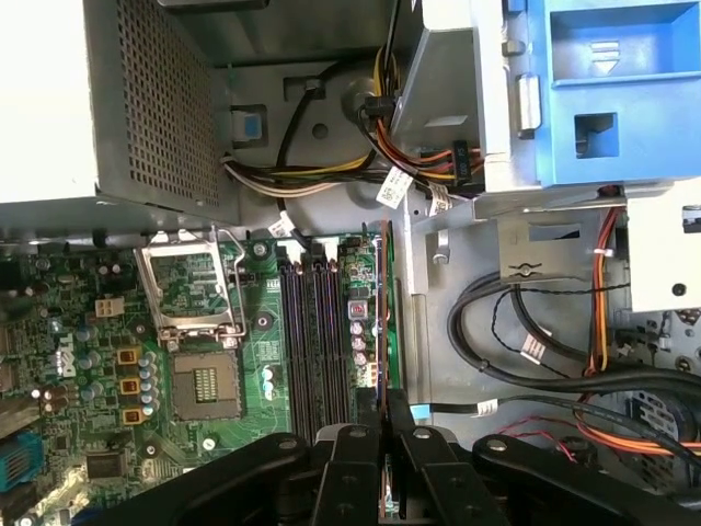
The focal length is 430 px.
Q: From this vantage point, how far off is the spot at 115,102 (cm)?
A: The depth is 12.9 centimeters.
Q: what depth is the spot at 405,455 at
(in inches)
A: That's 4.2 inches.
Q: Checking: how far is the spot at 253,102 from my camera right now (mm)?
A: I'd say 269 millimeters.
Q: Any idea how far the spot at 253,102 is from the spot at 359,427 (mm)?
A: The distance is about 218 millimeters.
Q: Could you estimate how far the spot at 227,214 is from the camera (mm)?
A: 245 millimeters from the camera.
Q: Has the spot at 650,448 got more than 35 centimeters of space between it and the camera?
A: No
